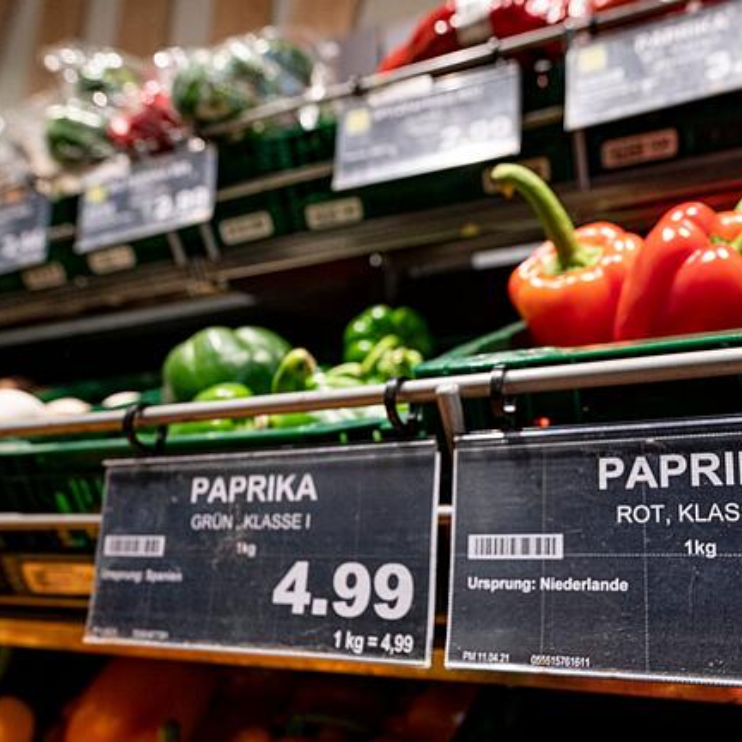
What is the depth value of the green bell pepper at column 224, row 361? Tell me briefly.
Maybe 52.6 cm.
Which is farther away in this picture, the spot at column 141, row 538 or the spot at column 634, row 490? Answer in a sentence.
I'd go with the spot at column 141, row 538.
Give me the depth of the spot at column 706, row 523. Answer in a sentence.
It's roughly 26.5 cm from the lens.
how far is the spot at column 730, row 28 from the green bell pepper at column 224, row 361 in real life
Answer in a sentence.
The distance is about 35.9 cm.
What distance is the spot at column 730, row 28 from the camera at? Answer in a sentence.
The camera is 41.6 cm from the spot at column 730, row 28.
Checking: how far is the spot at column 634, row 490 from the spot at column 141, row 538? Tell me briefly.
About 21.8 cm.
